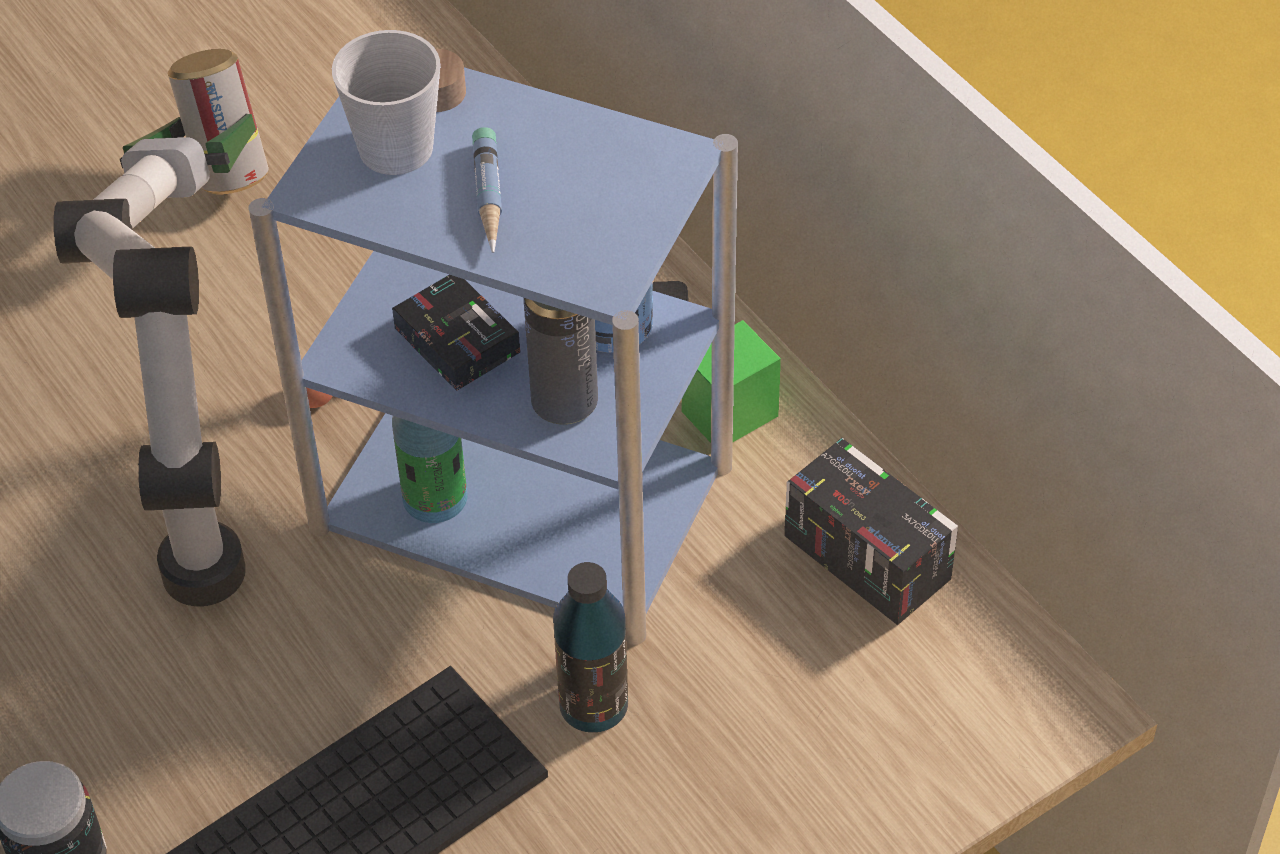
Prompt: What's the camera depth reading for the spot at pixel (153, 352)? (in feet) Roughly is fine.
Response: 7

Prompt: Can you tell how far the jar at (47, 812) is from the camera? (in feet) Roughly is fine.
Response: 7

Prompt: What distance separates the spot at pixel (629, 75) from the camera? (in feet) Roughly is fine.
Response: 9

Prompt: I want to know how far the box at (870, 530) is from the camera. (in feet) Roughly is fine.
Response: 7

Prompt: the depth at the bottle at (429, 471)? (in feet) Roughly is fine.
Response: 7

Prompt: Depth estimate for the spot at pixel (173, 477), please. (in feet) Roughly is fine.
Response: 7

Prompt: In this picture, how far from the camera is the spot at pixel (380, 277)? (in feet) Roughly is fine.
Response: 7

